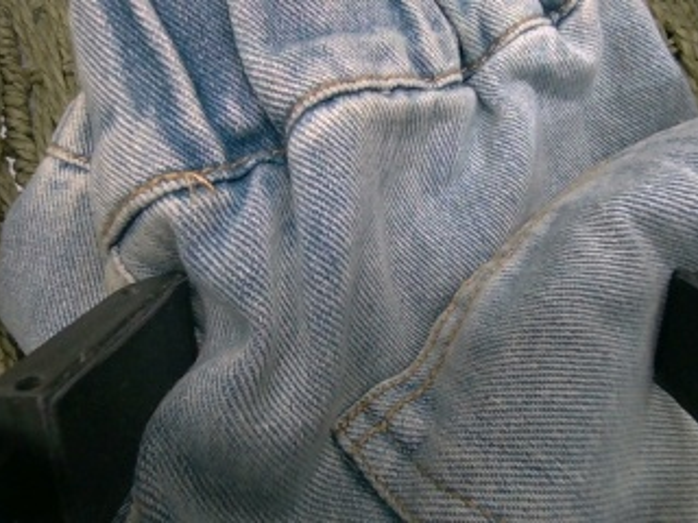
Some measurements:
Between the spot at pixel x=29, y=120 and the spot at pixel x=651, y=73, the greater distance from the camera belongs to the spot at pixel x=29, y=120.
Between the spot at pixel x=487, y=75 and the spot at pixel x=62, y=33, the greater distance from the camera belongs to the spot at pixel x=62, y=33.
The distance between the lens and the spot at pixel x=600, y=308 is 79 mm.
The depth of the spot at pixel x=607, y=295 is 80 mm.
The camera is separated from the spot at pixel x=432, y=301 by 91 mm.
